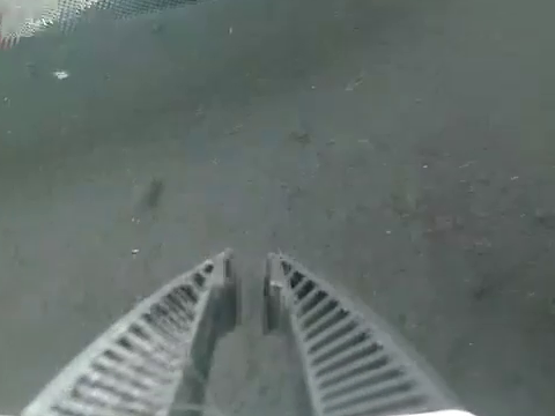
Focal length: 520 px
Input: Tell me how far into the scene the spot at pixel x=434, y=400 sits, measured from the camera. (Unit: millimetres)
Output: 90mm.
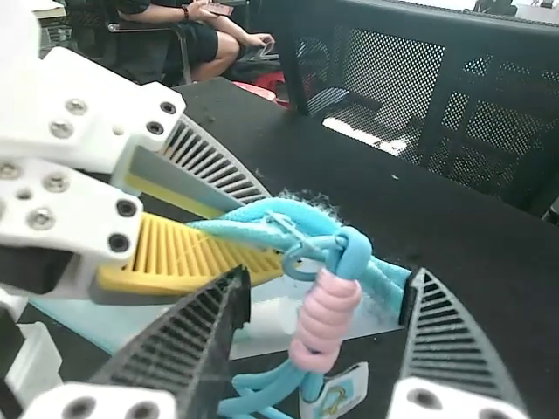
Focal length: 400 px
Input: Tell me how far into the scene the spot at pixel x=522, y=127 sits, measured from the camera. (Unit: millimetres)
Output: 471mm.
